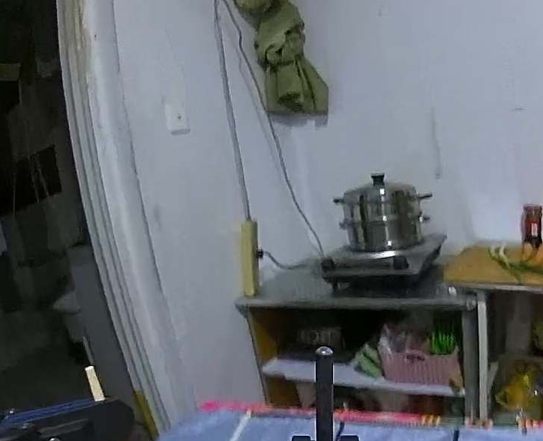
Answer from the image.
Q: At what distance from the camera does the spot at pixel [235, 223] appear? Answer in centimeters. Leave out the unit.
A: 147.6
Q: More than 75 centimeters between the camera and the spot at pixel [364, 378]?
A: yes
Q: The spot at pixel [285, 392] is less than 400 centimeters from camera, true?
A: yes
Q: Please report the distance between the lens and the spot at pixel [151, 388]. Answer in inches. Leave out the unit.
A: 51.5
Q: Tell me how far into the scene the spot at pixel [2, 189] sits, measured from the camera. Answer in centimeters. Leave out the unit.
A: 270.4
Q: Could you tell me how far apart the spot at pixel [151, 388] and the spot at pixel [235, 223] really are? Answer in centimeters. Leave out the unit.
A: 57.8
